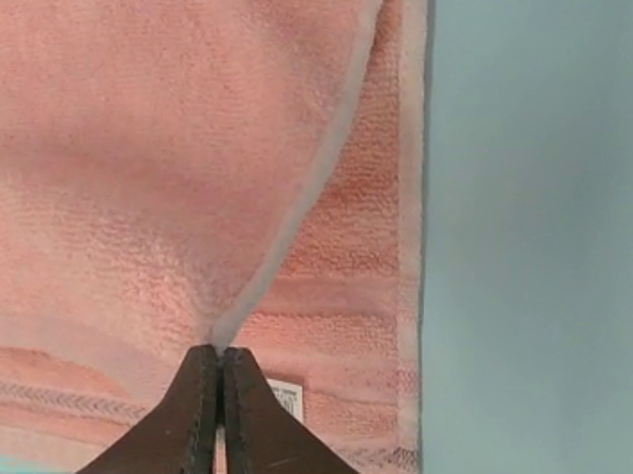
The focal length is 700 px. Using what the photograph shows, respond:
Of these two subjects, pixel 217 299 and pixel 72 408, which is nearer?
pixel 217 299

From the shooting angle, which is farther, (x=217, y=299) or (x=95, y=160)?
(x=95, y=160)

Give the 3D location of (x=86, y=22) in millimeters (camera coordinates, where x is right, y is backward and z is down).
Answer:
(-95, -291, -90)

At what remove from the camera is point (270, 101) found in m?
0.252

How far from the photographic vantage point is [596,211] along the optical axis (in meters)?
0.229

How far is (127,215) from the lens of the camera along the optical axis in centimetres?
23.0

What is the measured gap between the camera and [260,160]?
249 mm

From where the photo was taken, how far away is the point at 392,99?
249 millimetres

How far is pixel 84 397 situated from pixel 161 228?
0.453 ft

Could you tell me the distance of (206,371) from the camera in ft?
0.454

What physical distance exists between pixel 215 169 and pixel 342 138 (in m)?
0.046

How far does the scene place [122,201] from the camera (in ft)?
0.782

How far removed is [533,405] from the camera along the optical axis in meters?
0.242

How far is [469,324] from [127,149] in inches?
5.57

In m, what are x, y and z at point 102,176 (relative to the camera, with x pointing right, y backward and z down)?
(-0.078, -0.256, -0.024)

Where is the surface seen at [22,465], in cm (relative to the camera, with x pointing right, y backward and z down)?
(-15.8, -36.0, 12.3)

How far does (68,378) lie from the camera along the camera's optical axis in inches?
12.72

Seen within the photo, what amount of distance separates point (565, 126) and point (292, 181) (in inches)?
3.40

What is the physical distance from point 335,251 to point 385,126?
0.048m

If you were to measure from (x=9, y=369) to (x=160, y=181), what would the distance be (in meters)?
0.159
